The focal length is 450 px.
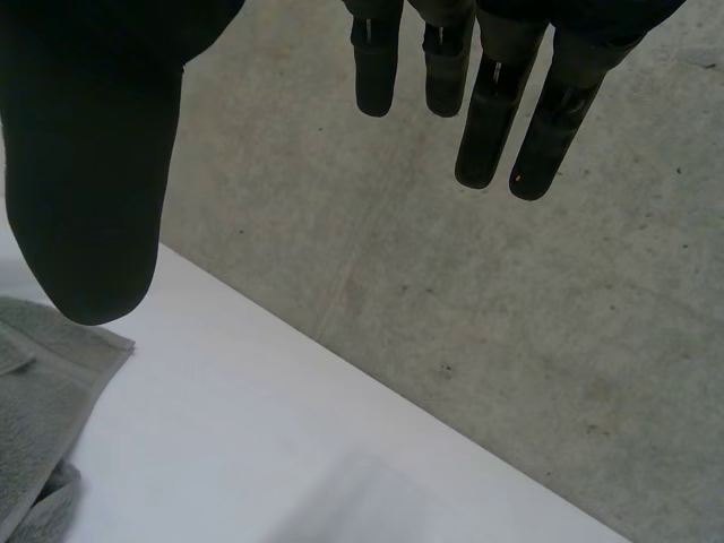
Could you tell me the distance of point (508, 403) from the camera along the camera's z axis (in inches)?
24.99

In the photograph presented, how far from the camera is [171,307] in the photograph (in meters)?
0.651

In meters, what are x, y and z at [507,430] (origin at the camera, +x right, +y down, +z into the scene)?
(0.215, 0.234, 0.638)

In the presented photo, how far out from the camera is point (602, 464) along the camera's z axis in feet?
1.942

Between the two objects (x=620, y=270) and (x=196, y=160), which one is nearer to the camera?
(x=620, y=270)

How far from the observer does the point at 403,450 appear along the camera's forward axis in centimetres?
55.3

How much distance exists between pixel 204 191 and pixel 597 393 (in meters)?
0.714

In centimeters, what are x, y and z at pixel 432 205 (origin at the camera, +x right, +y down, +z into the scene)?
(11.0, -9.2, 65.8)

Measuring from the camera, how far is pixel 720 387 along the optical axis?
536 millimetres

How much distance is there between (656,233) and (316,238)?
0.479 meters

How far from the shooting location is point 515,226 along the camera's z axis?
2.018 feet

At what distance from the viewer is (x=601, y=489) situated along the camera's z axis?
59.5 cm

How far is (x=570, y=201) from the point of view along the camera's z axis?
1.923ft

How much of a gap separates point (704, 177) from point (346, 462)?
1.759ft

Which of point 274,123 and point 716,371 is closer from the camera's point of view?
point 716,371

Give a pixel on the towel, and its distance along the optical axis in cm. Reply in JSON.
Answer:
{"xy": [45, 395], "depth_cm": 39.3}

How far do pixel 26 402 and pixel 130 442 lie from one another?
9.4 centimetres
